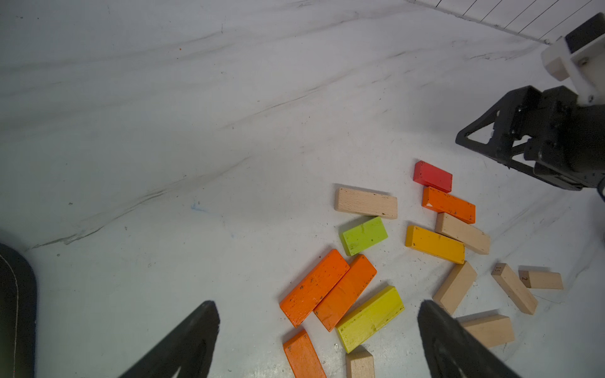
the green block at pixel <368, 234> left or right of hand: Right.
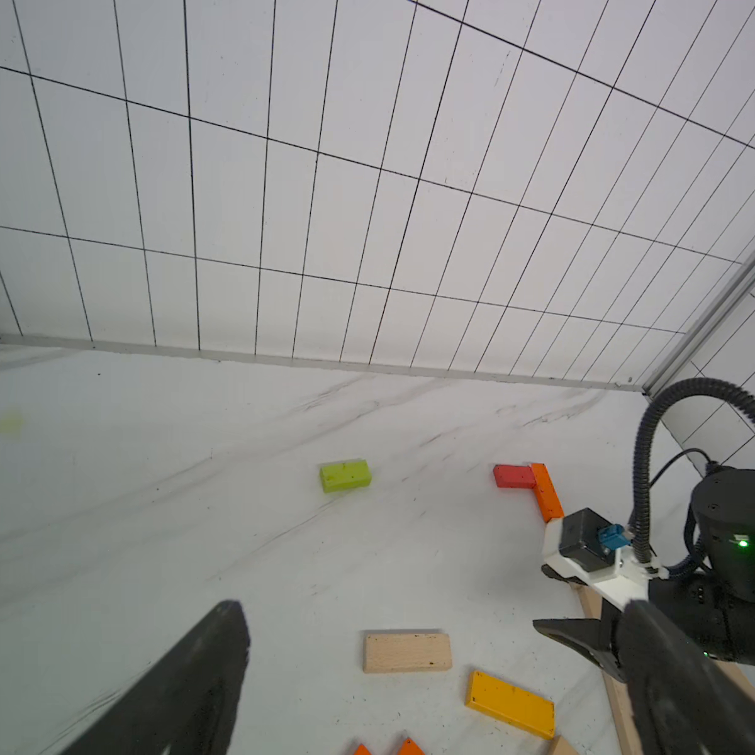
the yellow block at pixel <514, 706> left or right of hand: Right.
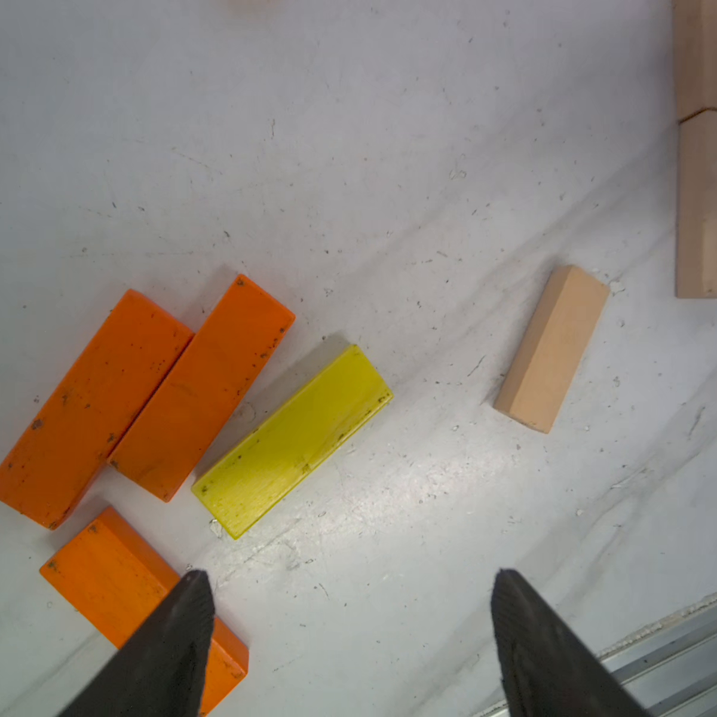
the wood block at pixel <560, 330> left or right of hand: Right.
